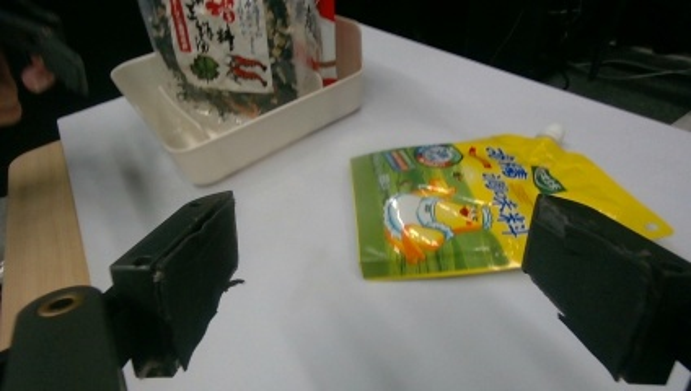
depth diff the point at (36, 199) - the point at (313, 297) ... 0.149 m
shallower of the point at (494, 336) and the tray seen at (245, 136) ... the point at (494, 336)
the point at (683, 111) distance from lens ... 1.370 m
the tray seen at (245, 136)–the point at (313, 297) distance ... 0.168 m
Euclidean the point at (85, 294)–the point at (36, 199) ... 0.447 m
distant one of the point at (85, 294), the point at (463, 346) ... the point at (463, 346)
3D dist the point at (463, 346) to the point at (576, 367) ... 0.059 m
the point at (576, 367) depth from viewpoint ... 0.194 m
